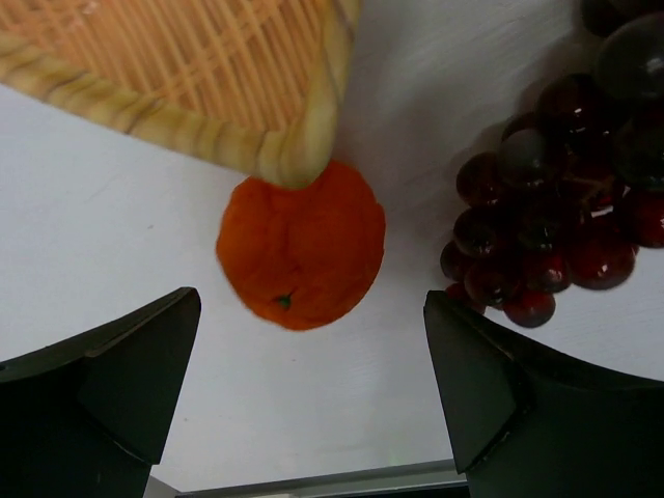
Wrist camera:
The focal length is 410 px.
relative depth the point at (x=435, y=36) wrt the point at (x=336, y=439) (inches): -8
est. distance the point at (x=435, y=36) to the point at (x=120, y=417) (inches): 6
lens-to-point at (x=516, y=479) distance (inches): 3
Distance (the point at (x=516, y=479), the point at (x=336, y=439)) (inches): 11
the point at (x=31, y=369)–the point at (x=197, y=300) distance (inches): 3
